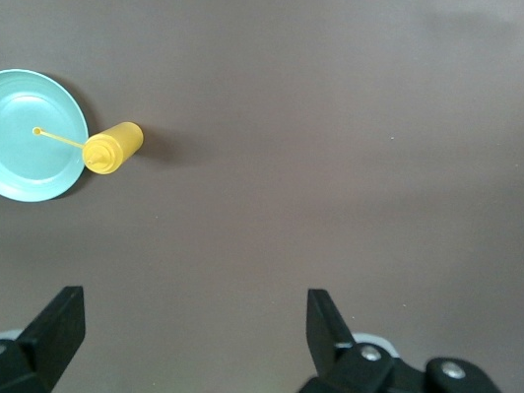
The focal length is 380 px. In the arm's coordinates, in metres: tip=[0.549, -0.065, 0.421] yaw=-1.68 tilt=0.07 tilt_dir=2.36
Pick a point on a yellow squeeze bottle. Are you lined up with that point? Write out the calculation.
Yellow squeeze bottle: pixel (113, 146)
Where the gripper would land: (226, 149)
Gap right in the image: about -0.127 m
Gap up in the image: about 0.026 m
Image right, in the arm's axes = (cos(yaw), sin(yaw)) = (cos(-1.68), sin(-1.68)) = (-0.109, -0.994)
Image up, in the arm's axes = (-sin(yaw), cos(yaw)) = (0.994, -0.109)
Move = gap right * image right + gap up * image up = -0.127 * (-0.109, -0.994) + 0.026 * (0.994, -0.109) = (0.040, 0.123) m
Goal = tip + move = (0.549, -0.065) + (0.040, 0.123) = (0.589, 0.058) m
Length of the move = sqrt(0.040^2 + 0.123^2) = 0.129 m
Lined up (within 0.02 m)? 0.129 >= 0.02, so no
